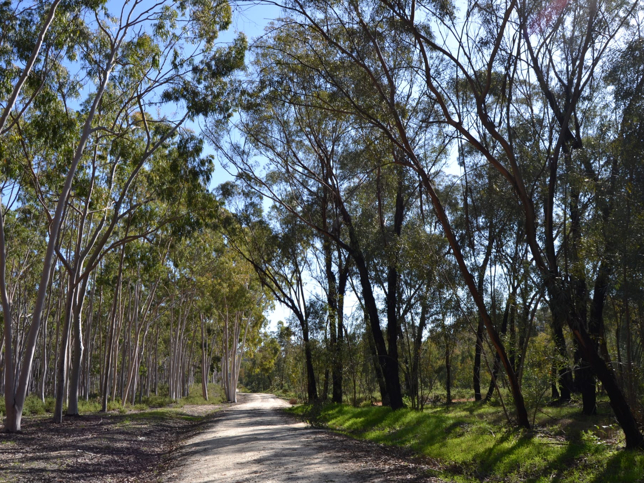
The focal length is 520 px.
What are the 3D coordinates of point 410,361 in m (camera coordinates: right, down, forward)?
(3.33, 4.52, 19.66)

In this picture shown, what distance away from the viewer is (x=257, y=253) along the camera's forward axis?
92.8ft

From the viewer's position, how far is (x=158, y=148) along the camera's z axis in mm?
18324

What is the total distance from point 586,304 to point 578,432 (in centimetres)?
463

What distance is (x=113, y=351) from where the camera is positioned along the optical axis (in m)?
25.8

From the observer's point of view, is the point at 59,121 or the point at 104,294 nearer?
the point at 59,121

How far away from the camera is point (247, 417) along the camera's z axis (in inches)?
896

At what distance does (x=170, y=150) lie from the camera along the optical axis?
62.0ft

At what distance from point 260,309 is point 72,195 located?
2450 centimetres

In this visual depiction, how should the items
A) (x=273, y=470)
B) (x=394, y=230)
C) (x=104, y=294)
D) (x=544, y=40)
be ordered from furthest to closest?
(x=104, y=294), (x=394, y=230), (x=544, y=40), (x=273, y=470)

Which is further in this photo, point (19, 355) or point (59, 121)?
point (19, 355)

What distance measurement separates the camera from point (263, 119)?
65.5ft

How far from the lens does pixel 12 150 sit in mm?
16751

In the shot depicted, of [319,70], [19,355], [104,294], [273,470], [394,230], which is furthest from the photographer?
[104,294]

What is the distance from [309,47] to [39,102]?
7.86m

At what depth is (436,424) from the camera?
13.3 metres

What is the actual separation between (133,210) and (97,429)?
8.37 meters

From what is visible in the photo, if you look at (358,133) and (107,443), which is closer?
(107,443)

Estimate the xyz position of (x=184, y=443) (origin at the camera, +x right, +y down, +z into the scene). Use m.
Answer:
(-3.75, 5.50, 14.14)

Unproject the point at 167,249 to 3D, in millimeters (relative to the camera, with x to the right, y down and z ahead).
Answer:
(-7710, 422, 25843)

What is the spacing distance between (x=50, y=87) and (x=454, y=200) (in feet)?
52.9

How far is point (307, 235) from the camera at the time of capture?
2498 cm

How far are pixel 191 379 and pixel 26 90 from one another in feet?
154
